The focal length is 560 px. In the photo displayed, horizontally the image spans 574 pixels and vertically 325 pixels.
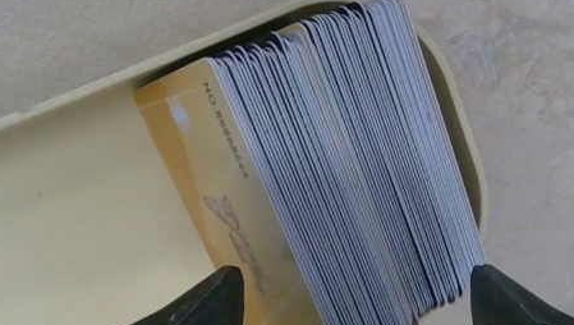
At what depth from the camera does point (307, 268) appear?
14.5 centimetres

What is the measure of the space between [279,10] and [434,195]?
0.07 metres

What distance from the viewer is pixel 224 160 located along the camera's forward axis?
0.494ft

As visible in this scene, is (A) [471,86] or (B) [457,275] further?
(A) [471,86]

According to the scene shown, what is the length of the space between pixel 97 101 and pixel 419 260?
10.7 centimetres

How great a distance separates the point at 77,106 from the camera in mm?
177

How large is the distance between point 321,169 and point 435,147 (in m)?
0.03

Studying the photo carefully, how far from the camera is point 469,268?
152 millimetres

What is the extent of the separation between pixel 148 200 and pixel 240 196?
1.76 inches

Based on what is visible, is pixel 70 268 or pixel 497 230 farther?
pixel 497 230

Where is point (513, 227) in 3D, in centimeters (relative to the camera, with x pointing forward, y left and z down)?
(22.3, -9.6, 2.7)

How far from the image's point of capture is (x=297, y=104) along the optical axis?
0.14m

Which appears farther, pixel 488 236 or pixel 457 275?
pixel 488 236

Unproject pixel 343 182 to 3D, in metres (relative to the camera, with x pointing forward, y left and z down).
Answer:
(0.148, -0.015, 0.005)

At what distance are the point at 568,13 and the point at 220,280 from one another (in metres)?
0.18

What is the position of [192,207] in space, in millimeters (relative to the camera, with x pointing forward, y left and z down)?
(183, 30, 15)

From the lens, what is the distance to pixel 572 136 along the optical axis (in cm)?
22.9

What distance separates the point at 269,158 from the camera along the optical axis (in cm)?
14.3

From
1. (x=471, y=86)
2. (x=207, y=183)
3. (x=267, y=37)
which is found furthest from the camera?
(x=471, y=86)

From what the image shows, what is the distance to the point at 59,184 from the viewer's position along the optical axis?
17.7 cm

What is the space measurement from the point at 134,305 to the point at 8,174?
5.4 centimetres

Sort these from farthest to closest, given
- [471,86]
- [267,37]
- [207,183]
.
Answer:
[471,86], [207,183], [267,37]

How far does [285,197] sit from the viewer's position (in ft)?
0.47
